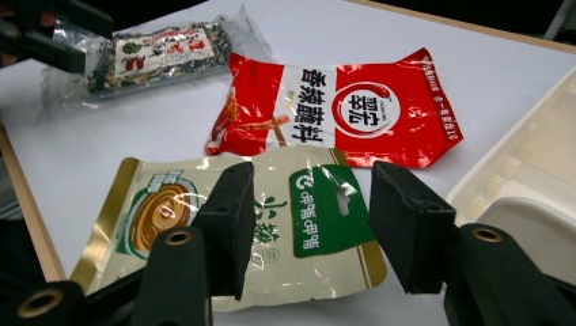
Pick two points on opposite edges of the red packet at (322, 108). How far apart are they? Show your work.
True size ≈ 20.2 cm
Edge pixels: (223, 108), (451, 108)
Apparent size = 451 - 223 = 228 px
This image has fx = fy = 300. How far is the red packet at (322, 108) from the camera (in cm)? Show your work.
Distance from the camera = focal length · true size / apparent size = 300 · 20.2 / 228 = 26.6 cm
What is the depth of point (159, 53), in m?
0.374
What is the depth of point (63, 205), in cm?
22.9
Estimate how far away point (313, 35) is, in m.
0.413
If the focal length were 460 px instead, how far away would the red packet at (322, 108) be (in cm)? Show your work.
Distance from the camera = focal length · true size / apparent size = 460 · 20.2 / 228 = 40.8 cm
